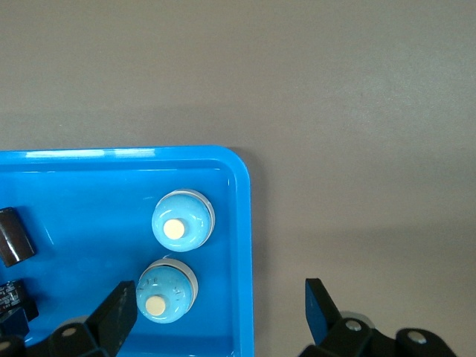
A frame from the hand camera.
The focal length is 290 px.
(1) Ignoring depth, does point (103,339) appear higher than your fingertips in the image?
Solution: No.
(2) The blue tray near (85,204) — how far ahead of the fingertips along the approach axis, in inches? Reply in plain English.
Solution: Counting only the direction the gripper points, the blue tray near (85,204) is ahead of the jaw tips by 6.3 inches.
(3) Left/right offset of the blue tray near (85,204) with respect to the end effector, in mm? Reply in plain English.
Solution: The arm's lateral step to align the jaws with the blue tray near (85,204) is 160 millimetres left.
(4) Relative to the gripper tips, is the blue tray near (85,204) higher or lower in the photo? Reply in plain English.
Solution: The blue tray near (85,204) is higher in the photo.
